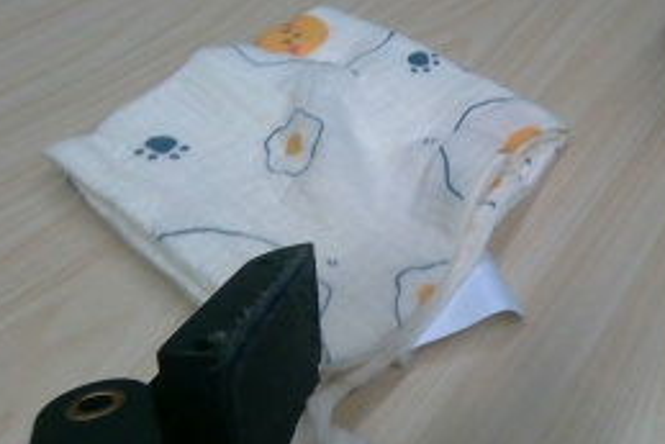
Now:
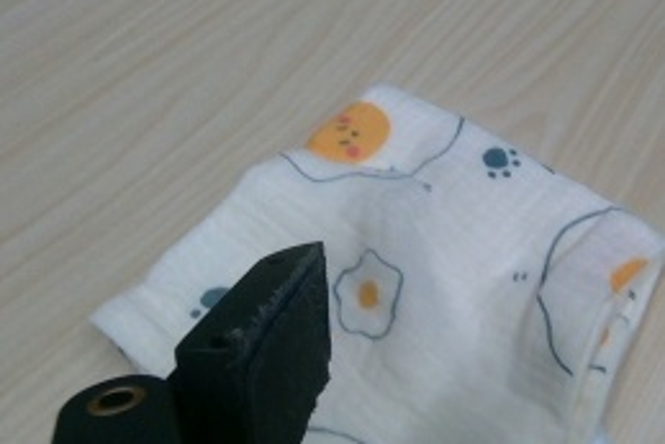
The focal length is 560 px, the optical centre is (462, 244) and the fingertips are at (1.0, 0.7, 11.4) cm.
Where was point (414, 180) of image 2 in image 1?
[345, 68]
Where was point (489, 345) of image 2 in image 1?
[397, 186]
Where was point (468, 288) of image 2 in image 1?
[384, 148]
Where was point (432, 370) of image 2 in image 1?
[343, 197]
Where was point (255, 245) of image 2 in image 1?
[198, 108]
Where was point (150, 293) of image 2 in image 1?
[100, 138]
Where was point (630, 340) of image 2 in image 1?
[523, 194]
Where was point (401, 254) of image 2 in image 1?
[323, 110]
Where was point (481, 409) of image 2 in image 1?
[383, 229]
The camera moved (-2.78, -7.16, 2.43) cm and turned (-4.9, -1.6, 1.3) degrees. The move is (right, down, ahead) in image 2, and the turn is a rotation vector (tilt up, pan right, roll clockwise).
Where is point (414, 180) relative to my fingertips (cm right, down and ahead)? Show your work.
Same point in image 1: (345, 68)
Lens distortion: small
With the camera's turn undone = (345, 68) rotated by (4.9, 1.6, -1.3) degrees = (353, 18)
Parallax in y = 18 - 180 = -162 px
Pixels from centre = 18 - 244 = -226 px
Depth = (focal length × move down - pixels from centre × move ahead) / parallax = (560 × (-7.16) - (-226) × 2.43) / (-162) = (-4009.6 - (-549.18)) / (-162) = -3460.42 / (-162) = 21.4 cm
Right of the camera = (x - centre x) × depth / focal length = (414 - 462) × 21.4 / 560 = -1.8 cm
Down from the camera = (y - centre y) × depth / focal length = (180 - 244) × 21.4 / 560 = -2.4 cm
From the fingertips = (right, down, depth) - fingertips = (-1.8, -2.4, 21.4) - (1.0, 0.7, 11.4) = (-2.8, -3.1, 10.0) cm
Between the fingers? no
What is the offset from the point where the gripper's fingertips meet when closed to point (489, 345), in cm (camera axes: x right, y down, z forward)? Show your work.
Same point in image 1: (397, 186)
Lens distortion: small
With the camera's turn undone = (397, 186) rotated by (4.9, 1.6, -1.3) degrees = (410, 139)
Parallax in y = 139 - 345 = -206 px
Pixels from centre = 139 - 244 = -105 px
Depth = (focal length × move down - pixels from centre × move ahead) / parallax = (560 × (-7.16) - (-105) × 2.43) / (-206) = (-4009.6 - (-255.15)) / (-206) = -3754.45 / (-206) = 18.2 cm
Right of the camera = (x - centre x) × depth / focal length = (489 - 462) × 18.2 / 560 = 0.9 cm
Down from the camera = (y - centre y) × depth / focal length = (345 - 244) × 18.2 / 560 = 3.3 cm
From the fingertips = (right, down, depth) - fingertips = (0.9, 3.3, 18.2) - (1.0, 0.7, 11.4) = (-0.1, 2.6, 6.8) cm
Between the fingers? no
